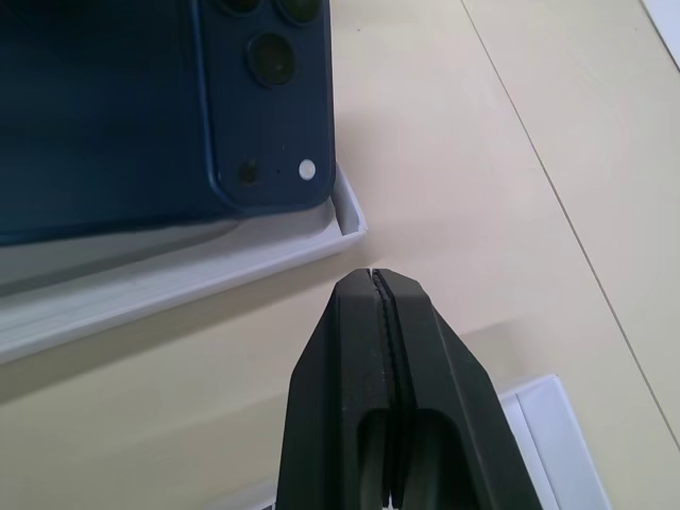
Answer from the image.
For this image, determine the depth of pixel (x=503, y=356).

Approx. 19.8 centimetres.

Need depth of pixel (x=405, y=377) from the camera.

Approx. 6.2 centimetres.

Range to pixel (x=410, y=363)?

Approx. 6.4 centimetres.

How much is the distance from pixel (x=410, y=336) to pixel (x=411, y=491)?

Approx. 2.4 centimetres.

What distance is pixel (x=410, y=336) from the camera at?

Approx. 6.8 centimetres.

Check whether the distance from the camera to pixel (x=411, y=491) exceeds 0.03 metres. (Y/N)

Y.

